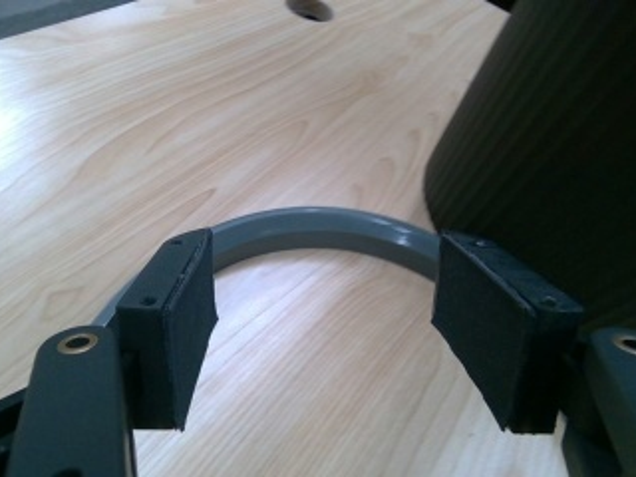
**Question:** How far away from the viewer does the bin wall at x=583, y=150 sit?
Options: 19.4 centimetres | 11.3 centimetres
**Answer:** 19.4 centimetres

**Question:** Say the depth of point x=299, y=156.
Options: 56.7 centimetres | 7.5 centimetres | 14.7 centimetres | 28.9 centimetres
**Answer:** 28.9 centimetres

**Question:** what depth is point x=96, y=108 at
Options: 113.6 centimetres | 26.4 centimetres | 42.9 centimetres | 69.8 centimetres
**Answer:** 26.4 centimetres

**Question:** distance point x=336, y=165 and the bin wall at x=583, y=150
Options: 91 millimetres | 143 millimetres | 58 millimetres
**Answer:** 143 millimetres

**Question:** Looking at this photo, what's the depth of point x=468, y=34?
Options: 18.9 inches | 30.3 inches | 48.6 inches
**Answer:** 18.9 inches

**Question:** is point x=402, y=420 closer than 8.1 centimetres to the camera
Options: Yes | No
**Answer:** No

